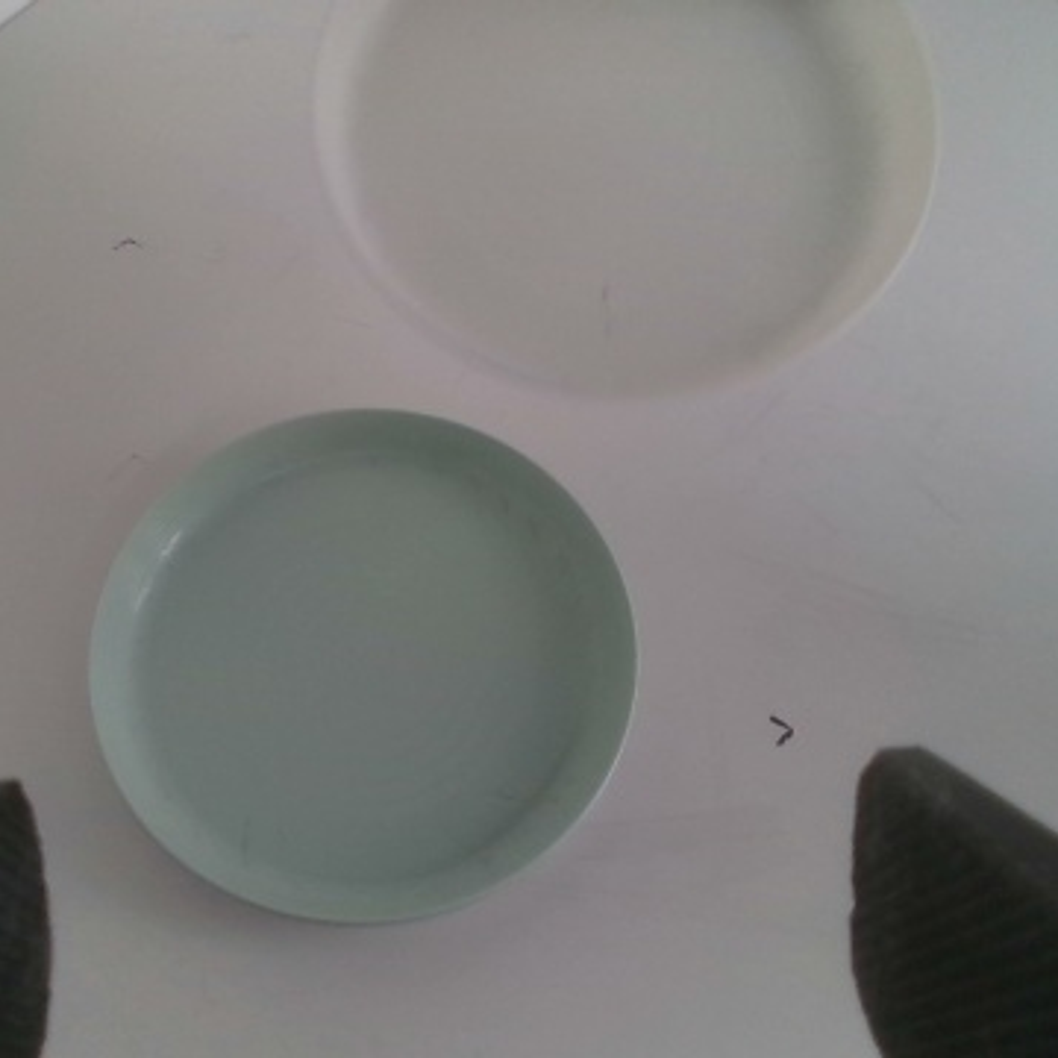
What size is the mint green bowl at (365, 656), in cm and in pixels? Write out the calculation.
Actual size ~ 18.9 cm
Edge pixels: (92, 667), (633, 667)
Size in the image = 633 - 92 = 541 px
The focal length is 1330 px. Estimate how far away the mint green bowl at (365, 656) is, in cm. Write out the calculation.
Distance from the camera = focal length * actual size / size in the image = 1330 * 18.9 / 541 = 46.5 cm
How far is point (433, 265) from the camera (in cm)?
58.2
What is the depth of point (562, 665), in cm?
47.8
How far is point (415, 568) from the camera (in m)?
0.501
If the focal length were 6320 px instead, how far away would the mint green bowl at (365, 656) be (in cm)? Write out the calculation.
Distance from the camera = focal length * actual size / size in the image = 6320 * 18.9 / 541 = 220.8 cm
